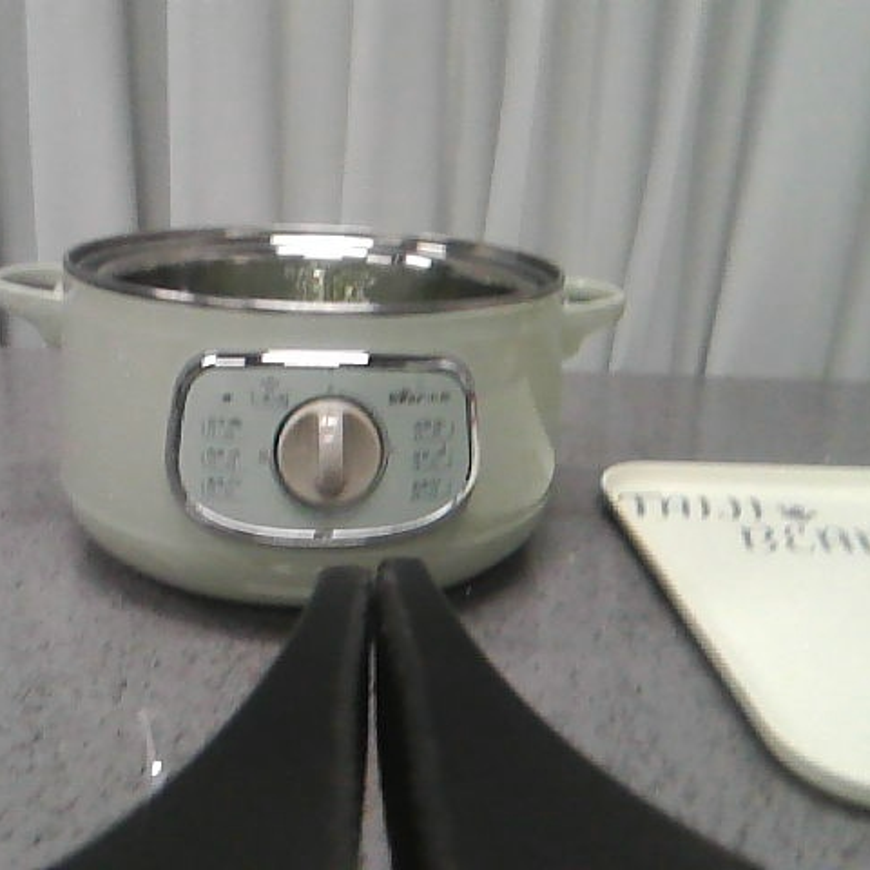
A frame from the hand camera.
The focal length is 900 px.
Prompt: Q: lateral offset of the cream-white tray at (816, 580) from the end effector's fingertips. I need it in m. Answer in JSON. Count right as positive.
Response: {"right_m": 0.215}

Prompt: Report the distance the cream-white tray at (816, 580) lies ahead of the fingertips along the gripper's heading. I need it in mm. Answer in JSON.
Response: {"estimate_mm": 255}

